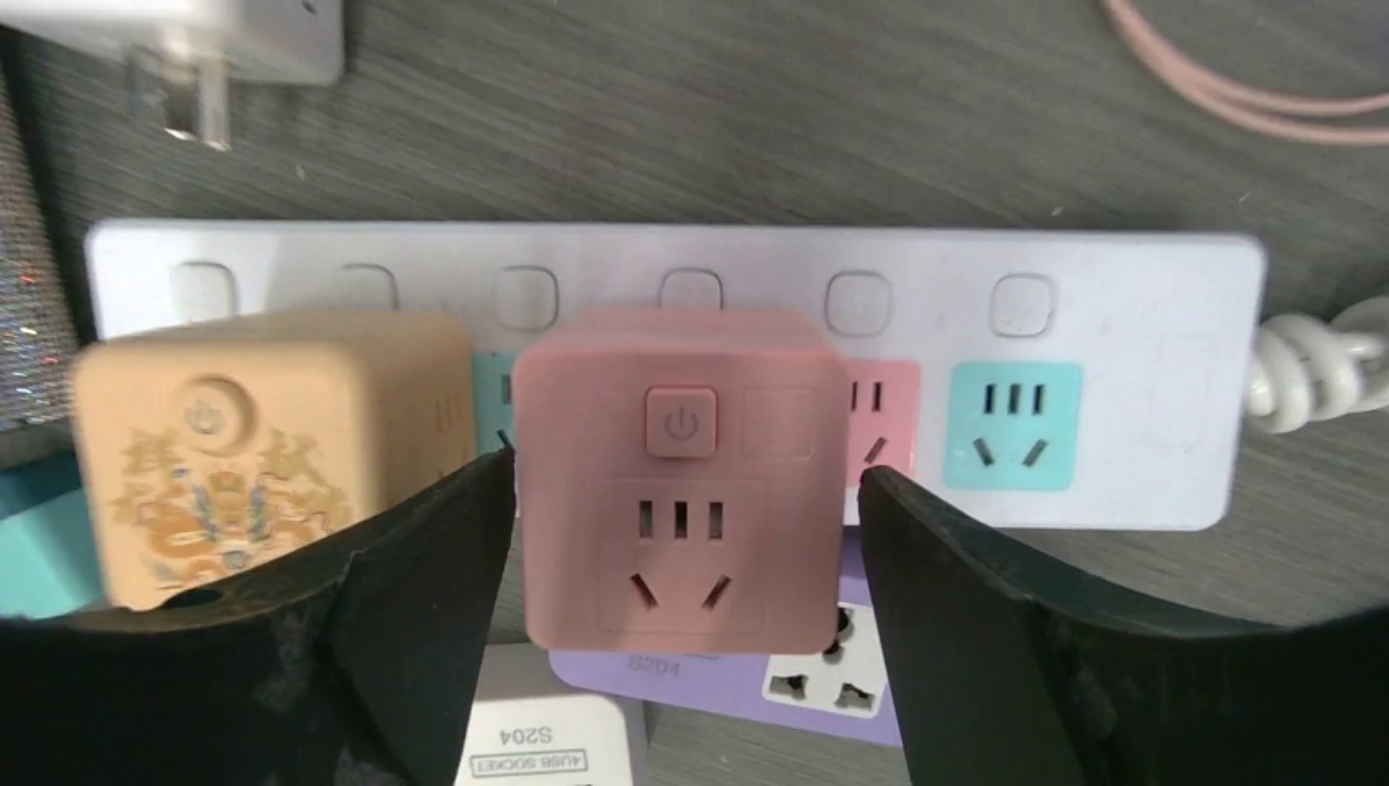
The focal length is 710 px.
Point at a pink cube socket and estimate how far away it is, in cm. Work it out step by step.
Pixel: (682, 402)
Edges: (518, 481), (842, 481)
Size in the image = 842 - 518 = 324 px
Actual size ≈ 5.8 cm
Depth = focal length × actual size / size in the image = 710 × 5.8 / 324 = 12.7 cm
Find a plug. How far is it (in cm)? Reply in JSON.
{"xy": [190, 45], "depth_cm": 15.9}
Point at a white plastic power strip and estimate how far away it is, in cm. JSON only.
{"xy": [1126, 303], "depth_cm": 17.7}
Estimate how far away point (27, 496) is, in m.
0.200
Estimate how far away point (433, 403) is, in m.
0.154
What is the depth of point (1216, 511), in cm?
18.7
